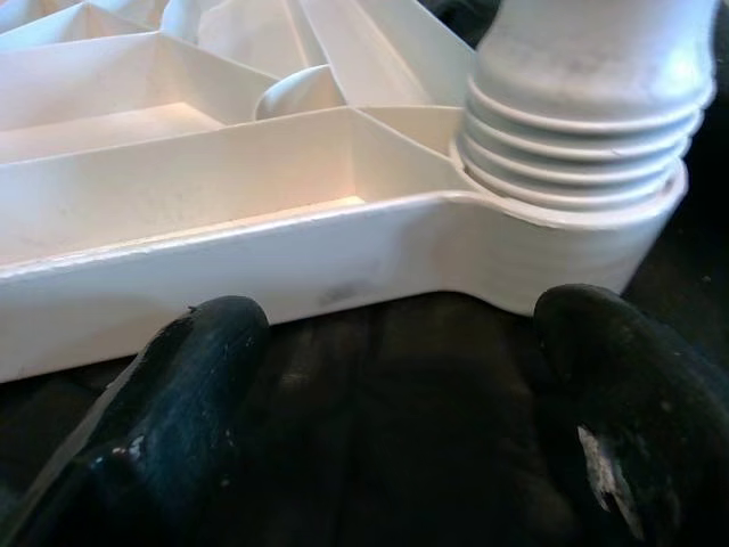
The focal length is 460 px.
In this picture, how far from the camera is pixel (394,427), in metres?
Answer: 0.11 m
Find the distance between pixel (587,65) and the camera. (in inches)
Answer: 4 in
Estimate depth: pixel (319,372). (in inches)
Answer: 5 in
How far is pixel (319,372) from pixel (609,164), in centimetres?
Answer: 9 cm
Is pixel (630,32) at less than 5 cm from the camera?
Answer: no
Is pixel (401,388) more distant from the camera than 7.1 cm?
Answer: yes
